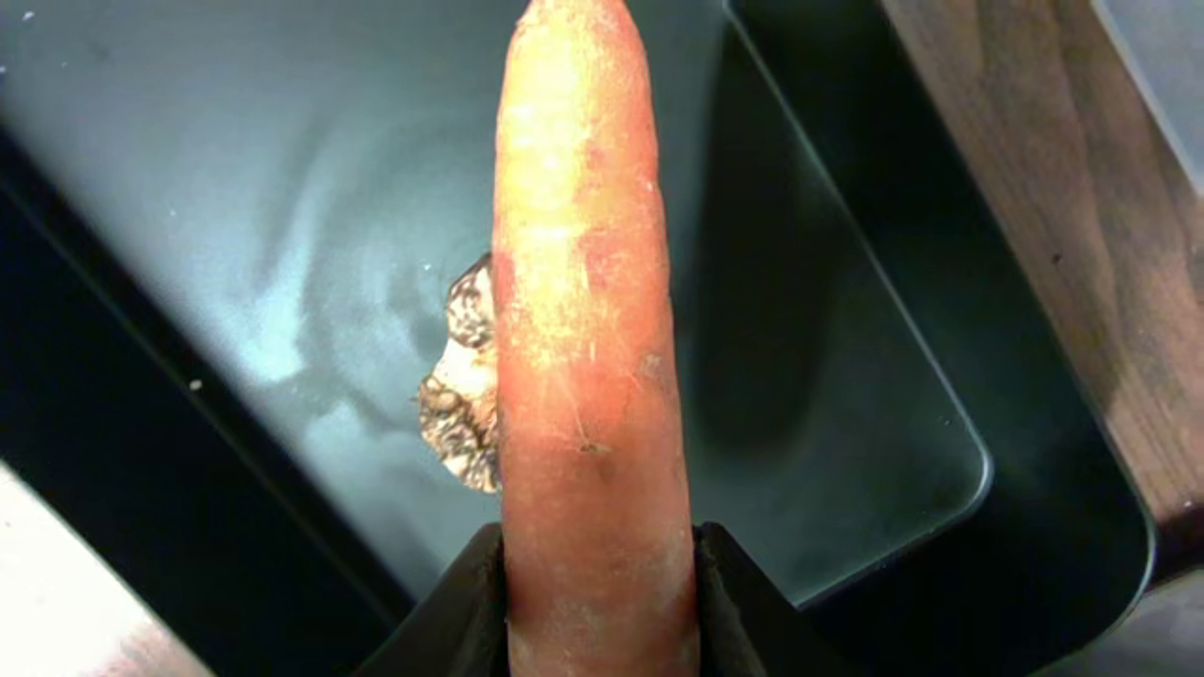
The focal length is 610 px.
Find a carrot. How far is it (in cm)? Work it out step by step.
Location: (574, 339)
Edge pixels: (497, 344), (672, 335)
Span in the image = sqrt((672 - 497)^2 + (344 - 335)^2) = 175 px
True span ≈ 2.4 cm
Distance from the camera = focal length * true span / span in the image = 610 * 2.4 / 175 = 8.4 cm
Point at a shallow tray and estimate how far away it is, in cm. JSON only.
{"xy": [847, 378], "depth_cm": 16.1}
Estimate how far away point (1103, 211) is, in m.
0.151
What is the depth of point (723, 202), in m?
0.151
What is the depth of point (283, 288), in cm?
15.6
